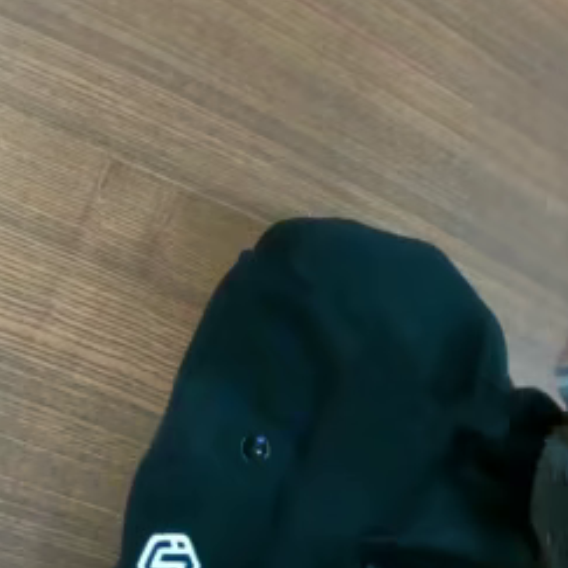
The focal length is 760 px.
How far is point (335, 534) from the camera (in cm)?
27.9
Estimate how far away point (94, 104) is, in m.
0.37
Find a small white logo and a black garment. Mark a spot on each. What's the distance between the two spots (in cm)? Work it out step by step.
Small white logo: pixel (169, 562), depth: about 27.1 cm
Black garment: pixel (342, 461), depth: about 29.0 cm
Gap across the image: about 7.2 cm
Depth gap = 29.0 - 27.1 = 1.9 cm
Total distance = sqrt(gap across the image^2 + depth gap^2) = sqrt(7.2^2 + 1.9^2) = 7.4 cm
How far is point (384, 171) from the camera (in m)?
0.43
